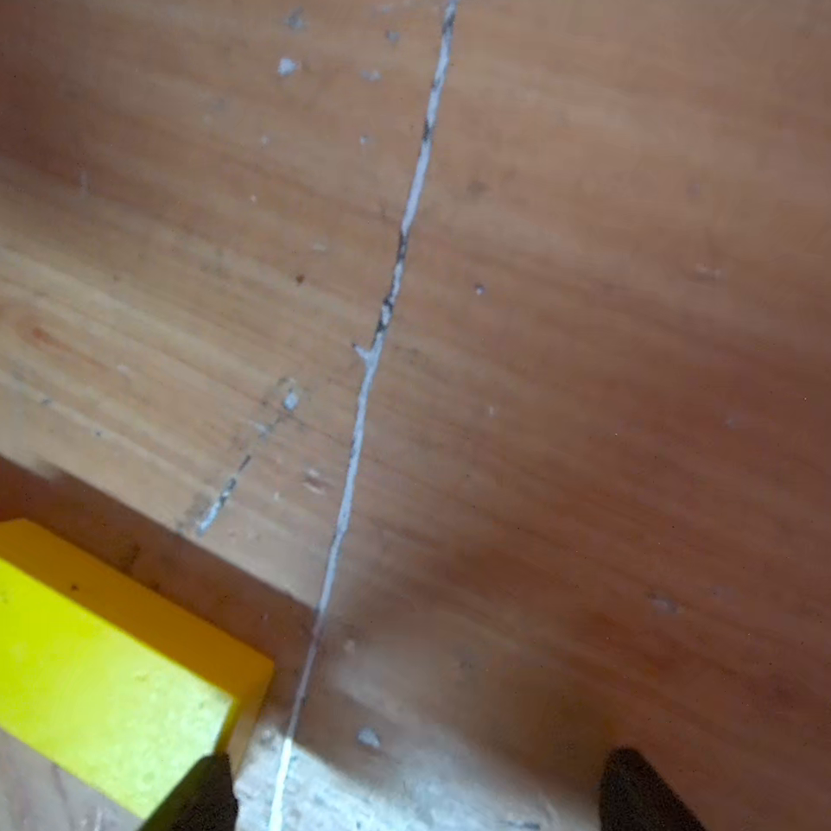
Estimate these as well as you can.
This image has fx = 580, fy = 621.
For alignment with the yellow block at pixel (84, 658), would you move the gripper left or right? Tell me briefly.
Looks like left.
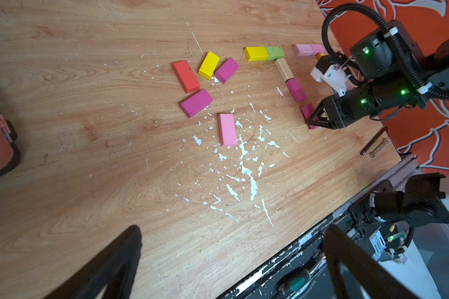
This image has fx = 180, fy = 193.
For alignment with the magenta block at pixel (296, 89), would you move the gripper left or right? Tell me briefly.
Looks like right.
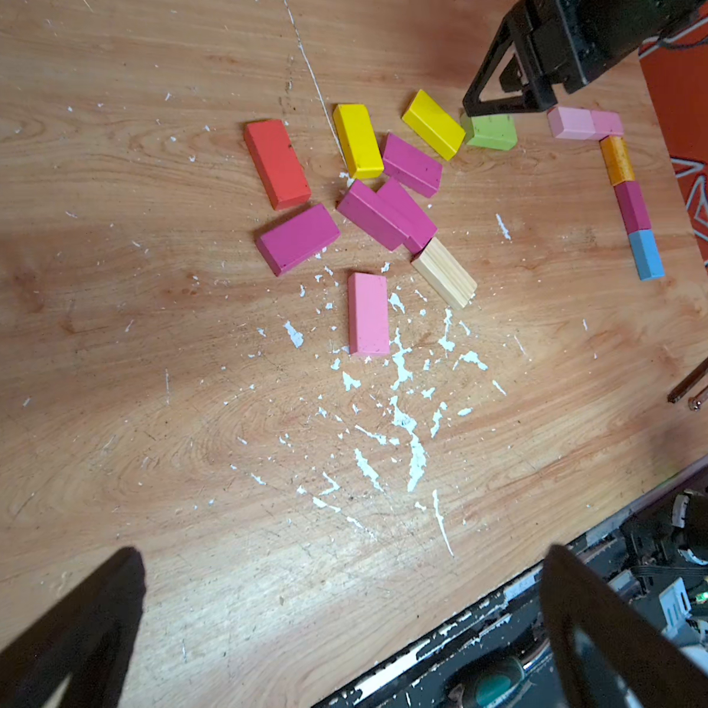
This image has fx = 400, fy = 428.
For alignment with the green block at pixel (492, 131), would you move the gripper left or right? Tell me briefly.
Looks like right.
